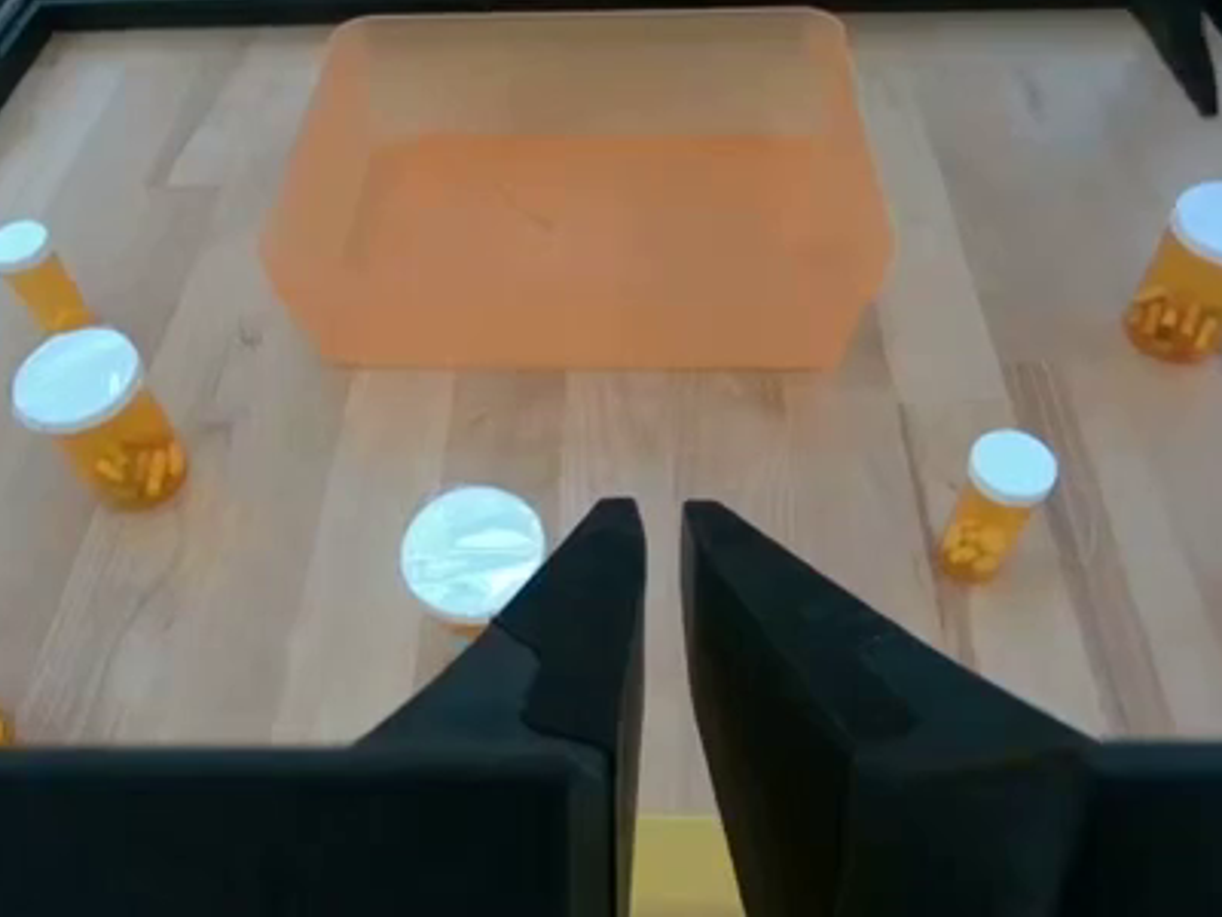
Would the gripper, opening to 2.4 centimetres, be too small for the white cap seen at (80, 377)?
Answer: Yes.
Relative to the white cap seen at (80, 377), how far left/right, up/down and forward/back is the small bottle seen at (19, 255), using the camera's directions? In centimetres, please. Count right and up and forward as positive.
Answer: -5.2, +5.1, +5.2
